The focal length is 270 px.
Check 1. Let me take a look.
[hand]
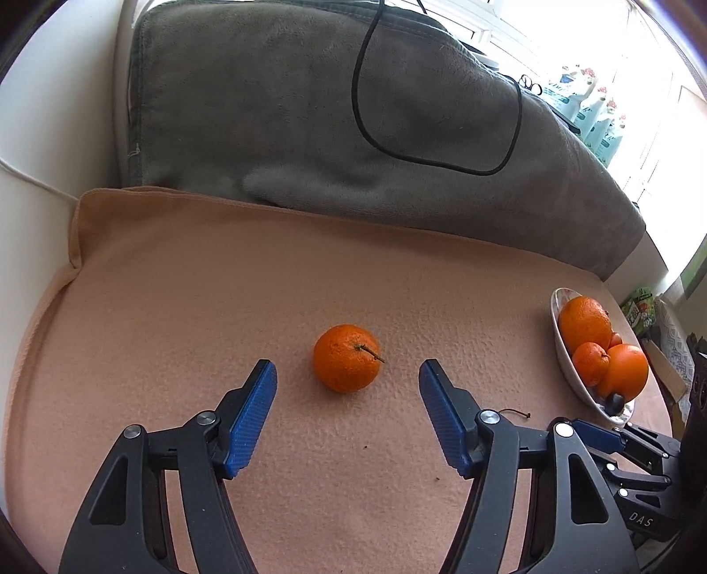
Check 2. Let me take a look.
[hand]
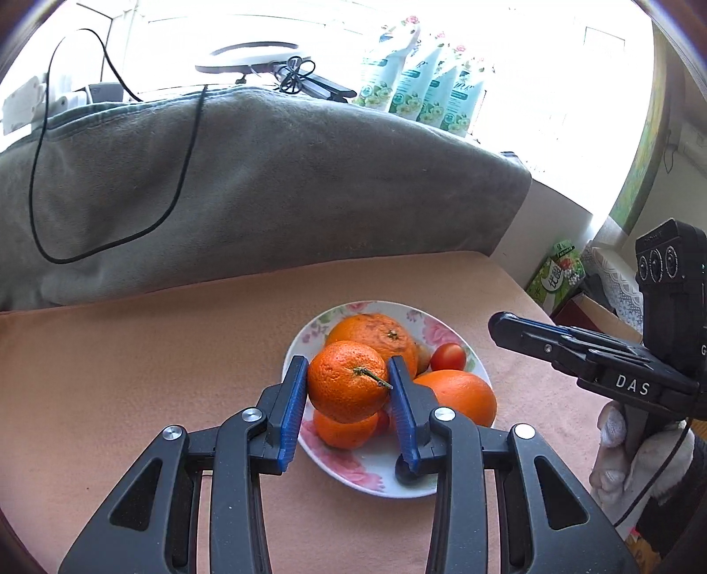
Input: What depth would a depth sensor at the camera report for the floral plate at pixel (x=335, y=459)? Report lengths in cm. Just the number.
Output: 15.2
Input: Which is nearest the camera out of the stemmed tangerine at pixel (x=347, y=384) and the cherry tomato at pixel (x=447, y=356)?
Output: stemmed tangerine
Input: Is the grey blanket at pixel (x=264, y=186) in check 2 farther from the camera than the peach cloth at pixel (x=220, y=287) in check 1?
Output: Yes.
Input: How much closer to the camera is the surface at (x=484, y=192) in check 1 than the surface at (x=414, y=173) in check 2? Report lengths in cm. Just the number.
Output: 5.8
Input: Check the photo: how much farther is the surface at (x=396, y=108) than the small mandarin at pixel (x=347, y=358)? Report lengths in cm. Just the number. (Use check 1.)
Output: 3.4
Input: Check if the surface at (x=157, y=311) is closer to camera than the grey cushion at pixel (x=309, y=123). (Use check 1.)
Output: Yes.
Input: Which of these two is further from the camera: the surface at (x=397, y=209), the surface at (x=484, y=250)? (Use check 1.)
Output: surface at (x=484, y=250)
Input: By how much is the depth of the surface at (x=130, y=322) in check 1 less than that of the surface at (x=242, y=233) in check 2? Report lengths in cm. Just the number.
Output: 9.0
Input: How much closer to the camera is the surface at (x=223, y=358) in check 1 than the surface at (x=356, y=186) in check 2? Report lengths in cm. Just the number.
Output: 11.3
